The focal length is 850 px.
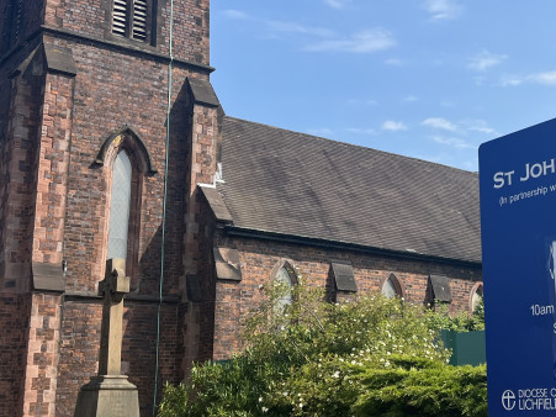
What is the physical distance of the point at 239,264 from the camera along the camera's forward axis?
895 inches

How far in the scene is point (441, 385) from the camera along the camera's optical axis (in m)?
7.95

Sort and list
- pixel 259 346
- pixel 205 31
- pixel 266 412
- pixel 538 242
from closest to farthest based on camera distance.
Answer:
pixel 538 242
pixel 266 412
pixel 259 346
pixel 205 31

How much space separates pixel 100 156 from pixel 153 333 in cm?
464

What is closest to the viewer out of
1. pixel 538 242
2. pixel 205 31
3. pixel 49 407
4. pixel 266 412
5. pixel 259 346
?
pixel 538 242

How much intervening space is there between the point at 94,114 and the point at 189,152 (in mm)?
2610

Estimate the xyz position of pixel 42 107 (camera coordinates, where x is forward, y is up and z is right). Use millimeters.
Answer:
(20912, 2392, -5515)

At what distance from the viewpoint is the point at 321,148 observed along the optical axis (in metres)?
30.0

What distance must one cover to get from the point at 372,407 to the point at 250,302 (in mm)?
14369

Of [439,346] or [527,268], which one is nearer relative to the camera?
[527,268]

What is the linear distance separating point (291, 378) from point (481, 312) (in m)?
17.7

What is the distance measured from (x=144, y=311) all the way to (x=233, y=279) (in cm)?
234

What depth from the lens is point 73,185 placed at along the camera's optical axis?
21.4 m

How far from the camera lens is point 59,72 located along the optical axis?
2121cm

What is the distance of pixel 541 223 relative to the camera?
4.03 metres

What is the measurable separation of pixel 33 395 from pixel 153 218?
5223 millimetres

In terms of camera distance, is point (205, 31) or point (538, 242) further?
point (205, 31)

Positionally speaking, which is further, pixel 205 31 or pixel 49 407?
pixel 205 31

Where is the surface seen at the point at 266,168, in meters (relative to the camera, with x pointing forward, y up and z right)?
(26.76, 1.26, -0.31)

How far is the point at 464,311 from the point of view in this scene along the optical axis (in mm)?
26767

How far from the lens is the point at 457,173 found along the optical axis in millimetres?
33963

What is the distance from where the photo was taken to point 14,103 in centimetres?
2103

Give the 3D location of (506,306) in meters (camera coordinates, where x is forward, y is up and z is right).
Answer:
(4.13, -0.49, 1.14)
